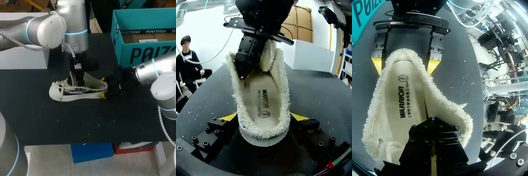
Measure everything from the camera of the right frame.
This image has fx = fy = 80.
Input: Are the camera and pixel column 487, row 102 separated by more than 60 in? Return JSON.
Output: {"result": false}
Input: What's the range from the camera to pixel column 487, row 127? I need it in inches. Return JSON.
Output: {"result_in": 51.3}
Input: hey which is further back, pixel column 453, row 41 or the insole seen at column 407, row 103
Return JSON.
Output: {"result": "pixel column 453, row 41"}
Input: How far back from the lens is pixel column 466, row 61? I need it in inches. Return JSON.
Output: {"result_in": 8.9}
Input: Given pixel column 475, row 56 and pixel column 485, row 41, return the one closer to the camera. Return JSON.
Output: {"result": "pixel column 475, row 56"}
